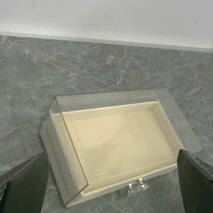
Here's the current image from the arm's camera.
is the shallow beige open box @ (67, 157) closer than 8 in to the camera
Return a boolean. False
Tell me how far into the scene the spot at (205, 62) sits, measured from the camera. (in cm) 86.8 cm.
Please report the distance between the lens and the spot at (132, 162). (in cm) 44.9 cm.
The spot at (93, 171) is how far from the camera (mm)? 403 mm.
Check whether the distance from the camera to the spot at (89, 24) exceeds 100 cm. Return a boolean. False
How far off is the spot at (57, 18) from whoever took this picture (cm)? 60.2 cm.
